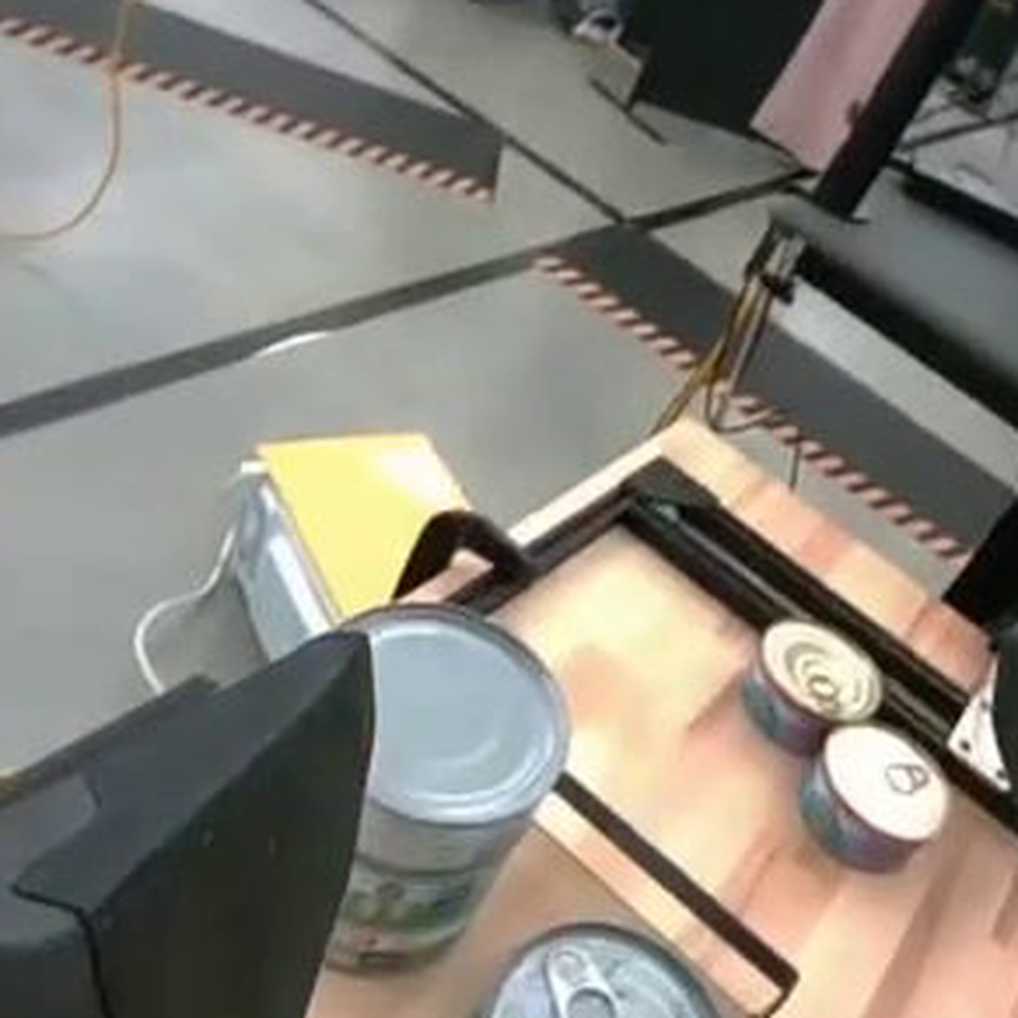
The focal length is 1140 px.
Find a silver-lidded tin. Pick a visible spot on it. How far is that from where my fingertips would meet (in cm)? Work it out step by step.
Where the fingertips would meet: at (692, 677), depth ≈ 11.0 cm
Silver-lidded tin: at (474, 715), depth ≈ 35.8 cm
Ahead = object depth - fingertip depth = 35.8 - 11.0 = 24.8 cm
Right of the fingertips ≈ -4.6 cm
Down from the fingertips ≈ 5.5 cm
Straight-line distance = √(ahead² + right² + down²) = √(24.8² + (-4.6)² + 5.5²) = 25.8 cm
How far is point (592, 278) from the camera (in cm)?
298.4
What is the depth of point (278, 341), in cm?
229.9
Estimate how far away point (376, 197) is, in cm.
289.3
